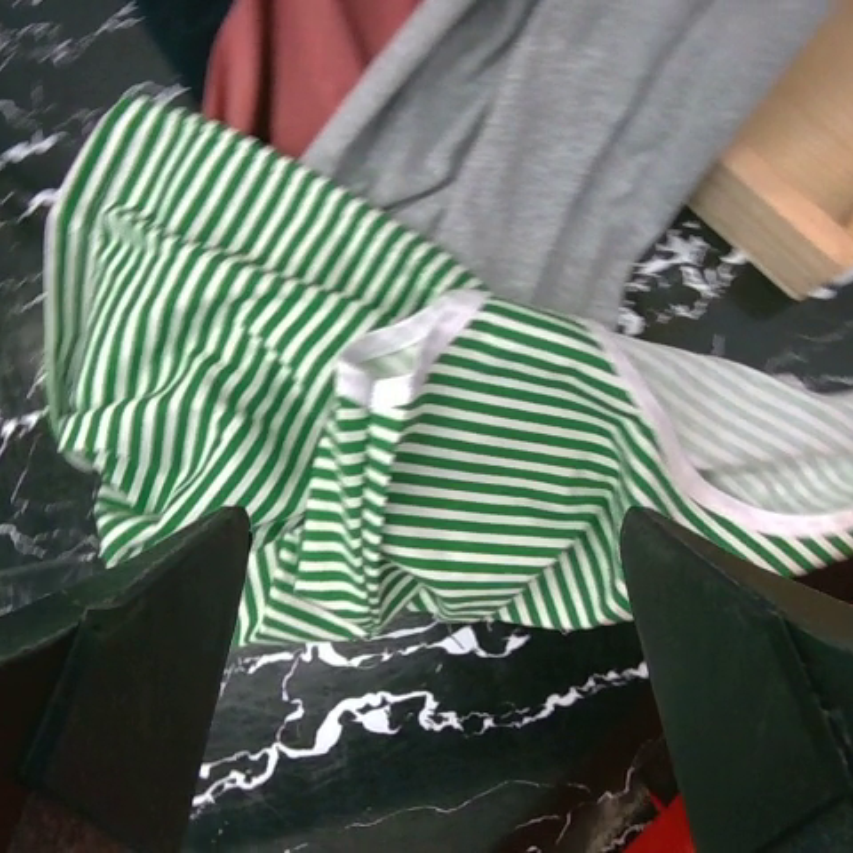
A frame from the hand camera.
Q1. Are the gripper fingertips closer than 8 centimetres to the green-striped garment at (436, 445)? Reply YES or NO.
A1. NO

